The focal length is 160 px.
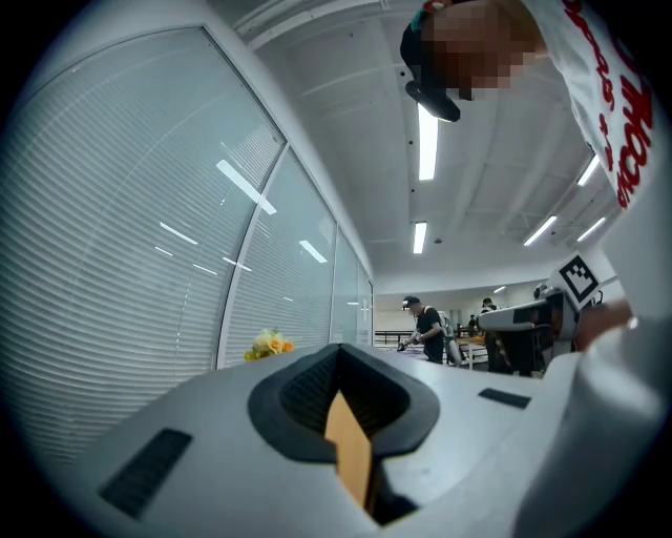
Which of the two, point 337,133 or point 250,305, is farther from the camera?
point 337,133

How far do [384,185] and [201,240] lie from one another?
2.820 metres

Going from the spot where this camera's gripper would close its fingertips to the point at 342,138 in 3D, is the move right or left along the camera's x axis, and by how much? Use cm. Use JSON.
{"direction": "right", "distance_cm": 7.9}

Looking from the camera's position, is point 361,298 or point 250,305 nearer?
point 250,305

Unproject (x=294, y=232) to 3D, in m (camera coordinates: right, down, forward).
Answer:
(-0.287, -0.246, 1.044)

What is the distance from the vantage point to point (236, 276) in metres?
0.610

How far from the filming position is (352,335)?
2054 millimetres

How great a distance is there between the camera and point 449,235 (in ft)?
11.963

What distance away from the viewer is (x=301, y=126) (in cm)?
120.6

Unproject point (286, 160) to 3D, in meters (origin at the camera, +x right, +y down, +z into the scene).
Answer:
(-0.366, -0.788, 0.988)

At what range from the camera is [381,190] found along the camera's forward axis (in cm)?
265.2

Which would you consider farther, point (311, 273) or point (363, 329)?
point (363, 329)

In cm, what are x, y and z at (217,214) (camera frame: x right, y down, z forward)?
(-48.5, -22.1, 54.1)

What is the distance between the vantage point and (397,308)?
5.091 metres

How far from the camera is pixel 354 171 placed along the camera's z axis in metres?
2.344

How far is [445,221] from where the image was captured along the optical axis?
3.262m

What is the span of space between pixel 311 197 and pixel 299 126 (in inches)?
28.71

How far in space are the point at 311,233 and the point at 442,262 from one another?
4027 millimetres

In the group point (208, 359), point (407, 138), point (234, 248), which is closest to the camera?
point (208, 359)

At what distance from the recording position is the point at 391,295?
13.592ft

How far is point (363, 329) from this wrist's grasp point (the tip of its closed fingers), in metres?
2.877

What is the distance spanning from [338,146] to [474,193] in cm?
278.9

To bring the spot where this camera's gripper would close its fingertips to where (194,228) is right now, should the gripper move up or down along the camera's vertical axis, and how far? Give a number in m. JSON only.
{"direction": "up", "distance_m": 0.199}

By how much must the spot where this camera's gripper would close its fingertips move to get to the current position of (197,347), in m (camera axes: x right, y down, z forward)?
(-0.490, 0.220, 0.303)

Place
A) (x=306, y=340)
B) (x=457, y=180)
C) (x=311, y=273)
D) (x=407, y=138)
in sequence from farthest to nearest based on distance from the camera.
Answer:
(x=457, y=180)
(x=407, y=138)
(x=311, y=273)
(x=306, y=340)

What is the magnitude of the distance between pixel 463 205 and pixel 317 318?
11.785 ft

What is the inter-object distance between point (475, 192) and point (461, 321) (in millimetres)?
4580
